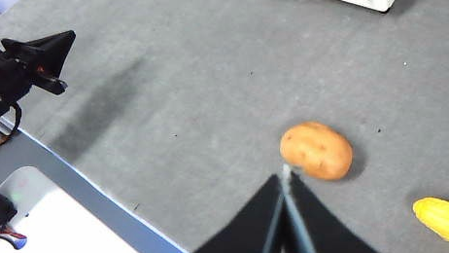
Give the true size of the potato along its longest axis.
(a) 43 mm (b) 343 mm (c) 86 mm (d) 172 mm
Answer: (c) 86 mm
Quick one: is the potato under 150 mm wide?
(a) No (b) Yes
Answer: (b) Yes
Say the depth of the potato.
(a) 309 mm (b) 509 mm (c) 1379 mm (d) 838 mm
Answer: (b) 509 mm
